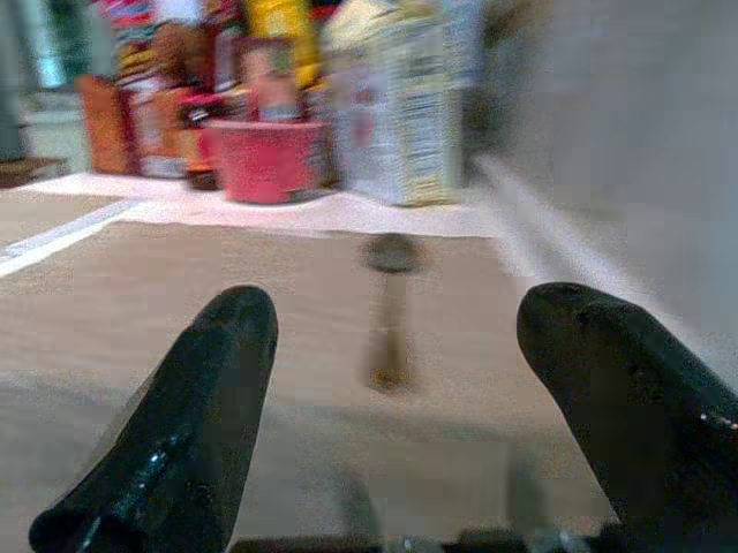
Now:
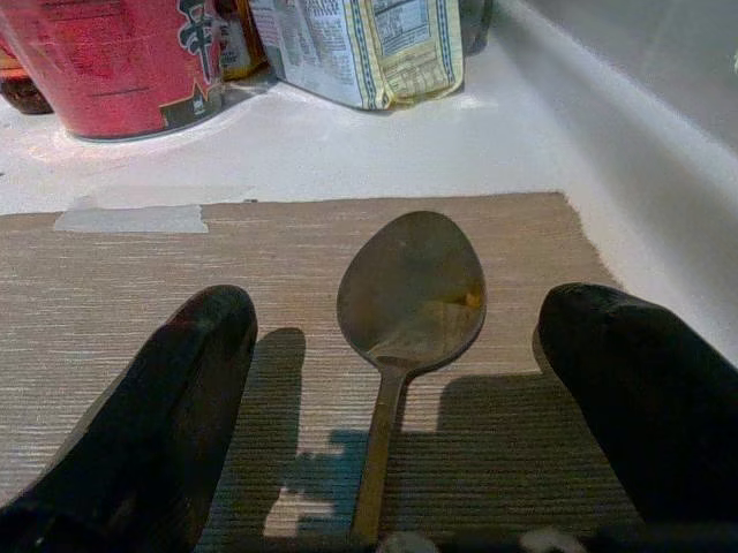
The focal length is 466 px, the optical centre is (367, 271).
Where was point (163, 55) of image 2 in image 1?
[293, 165]
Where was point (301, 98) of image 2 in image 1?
[359, 199]
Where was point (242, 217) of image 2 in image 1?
[336, 235]
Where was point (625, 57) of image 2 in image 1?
[527, 184]
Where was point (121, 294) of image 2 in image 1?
[286, 250]
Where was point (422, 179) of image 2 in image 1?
[427, 231]
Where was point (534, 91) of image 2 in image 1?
[494, 205]
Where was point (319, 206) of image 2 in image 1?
[375, 235]
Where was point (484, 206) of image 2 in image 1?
[455, 240]
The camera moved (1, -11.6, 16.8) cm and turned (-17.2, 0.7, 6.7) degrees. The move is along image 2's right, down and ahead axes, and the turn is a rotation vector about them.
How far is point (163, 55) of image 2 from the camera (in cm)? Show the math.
Same point in image 1: (293, 165)
Lens distortion: small
Without the rotation = (293, 165) rotated by (17.2, -0.7, -6.7) degrees = (255, 13)
Parallax in x = 255 - 163 = 92 px
Pixels from centre = 255 - 367 = -112 px
Depth = (focal length × move right - pixels from centre × move ahead) / parallax = (466 × 1 - (-112) × 16.8) / 92 = (466 - (-1881.6)) / 92 = 2347.6 / 92 = 25.5 cm
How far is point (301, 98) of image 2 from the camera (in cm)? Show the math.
Same point in image 1: (359, 199)
Lens distortion: small
Without the rotation = (359, 199) rotated by (17.2, -0.7, -6.7) degrees = (334, 46)
Parallax in y = 46 - 98 = -52 px
Pixels from centre = 46 - 271 = -225 px
Depth = (focal length × move down - pixels from centre × move ahead) / parallax = (466 × (-11.6) - (-225) × 16.8) / (-52) = (-5405.6 - (-3780)) / (-52) = -1625.6 / (-52) = 31.3 cm
